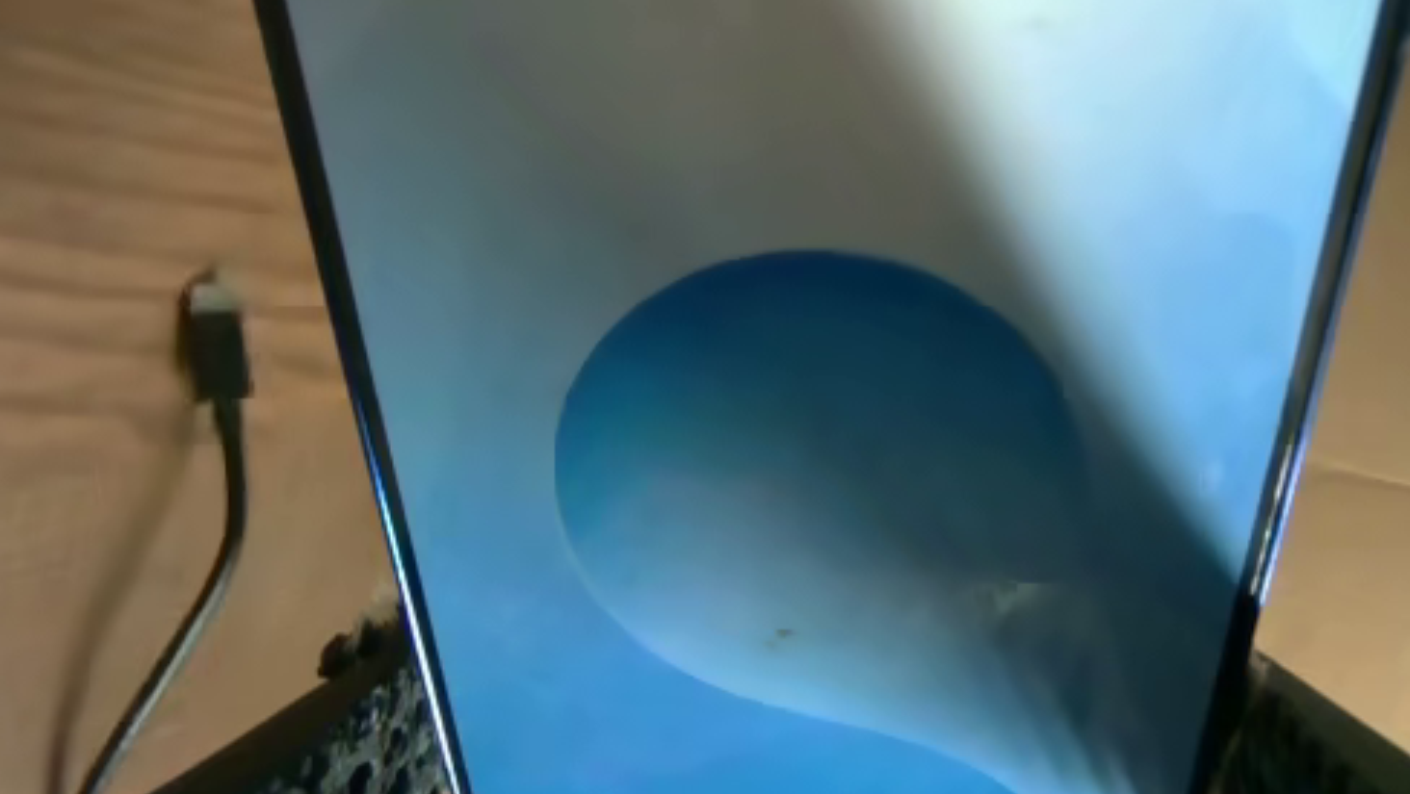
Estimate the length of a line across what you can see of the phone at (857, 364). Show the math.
Real size ≈ 7.7 cm
Edge pixels: (346, 366), (1320, 363)
Size in the image = √((1320 - 346)² + (366 - 363)²) = 974 px
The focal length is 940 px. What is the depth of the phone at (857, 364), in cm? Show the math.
Depth = focal length × real size / size in the image = 940 × 7.7 / 974 = 7.4 cm
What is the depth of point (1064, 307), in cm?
7.1
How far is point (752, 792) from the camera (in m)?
0.093
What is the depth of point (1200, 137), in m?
0.066
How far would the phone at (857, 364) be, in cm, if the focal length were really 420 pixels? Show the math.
Depth = focal length × real size / size in the image = 420 × 7.7 / 974 = 3.3 cm
